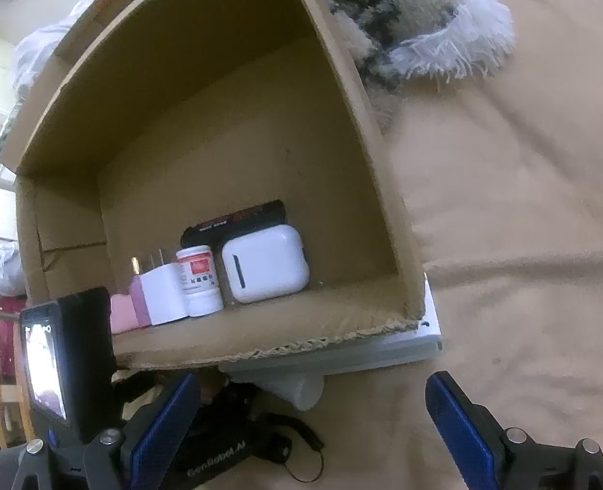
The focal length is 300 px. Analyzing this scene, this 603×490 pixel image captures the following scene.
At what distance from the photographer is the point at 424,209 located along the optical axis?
0.16m

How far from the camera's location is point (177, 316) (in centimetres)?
20.2

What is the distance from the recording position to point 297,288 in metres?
0.17

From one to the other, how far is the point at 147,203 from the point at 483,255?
258mm

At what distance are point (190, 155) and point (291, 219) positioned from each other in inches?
4.04

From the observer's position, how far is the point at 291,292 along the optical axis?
0.18 m

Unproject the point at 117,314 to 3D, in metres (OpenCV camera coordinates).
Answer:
(-0.172, 0.057, 0.233)

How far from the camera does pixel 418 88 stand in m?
0.18

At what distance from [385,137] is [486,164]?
6.6cm

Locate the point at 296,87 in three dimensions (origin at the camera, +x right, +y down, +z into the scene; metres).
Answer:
(-0.004, -0.109, 0.184)

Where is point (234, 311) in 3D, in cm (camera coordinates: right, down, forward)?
(-4.1, 4.0, 17.5)

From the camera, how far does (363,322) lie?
87mm

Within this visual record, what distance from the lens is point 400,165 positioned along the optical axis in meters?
0.17

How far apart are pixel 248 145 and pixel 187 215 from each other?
7.3cm

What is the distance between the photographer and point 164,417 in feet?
0.24

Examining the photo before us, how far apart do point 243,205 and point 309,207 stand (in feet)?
0.16

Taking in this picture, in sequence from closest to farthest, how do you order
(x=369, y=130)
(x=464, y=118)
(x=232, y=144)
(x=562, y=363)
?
(x=369, y=130)
(x=562, y=363)
(x=464, y=118)
(x=232, y=144)

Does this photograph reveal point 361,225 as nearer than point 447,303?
No

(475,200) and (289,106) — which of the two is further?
(289,106)

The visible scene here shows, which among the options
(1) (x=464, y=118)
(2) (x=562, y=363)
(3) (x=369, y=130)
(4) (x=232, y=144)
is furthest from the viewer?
(4) (x=232, y=144)

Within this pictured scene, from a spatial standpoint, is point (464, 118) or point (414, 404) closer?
point (414, 404)

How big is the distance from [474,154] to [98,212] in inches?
13.36

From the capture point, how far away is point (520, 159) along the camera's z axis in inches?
5.54
